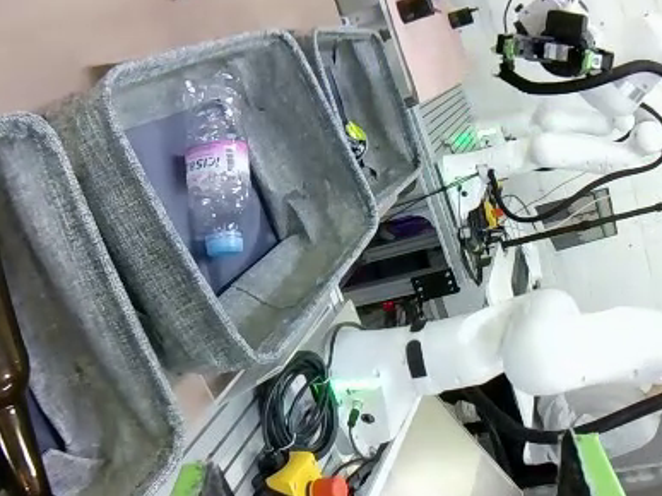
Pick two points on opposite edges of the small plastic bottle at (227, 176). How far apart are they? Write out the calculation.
True span ≈ 5.3 cm
Opposite edges: (188, 181), (249, 174)
Span in the image = √((249 - 188)² + (181 - 174)²) = 61 px
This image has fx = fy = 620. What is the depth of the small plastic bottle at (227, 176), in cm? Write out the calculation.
Depth = focal length × true span / span in the image = 620 × 5.3 / 61 = 53.9 cm
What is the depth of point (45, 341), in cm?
34.9
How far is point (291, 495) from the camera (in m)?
0.727
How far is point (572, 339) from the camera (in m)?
0.806
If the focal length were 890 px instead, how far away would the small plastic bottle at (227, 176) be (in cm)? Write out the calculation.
Depth = focal length × true span / span in the image = 890 × 5.3 / 61 = 77.3 cm
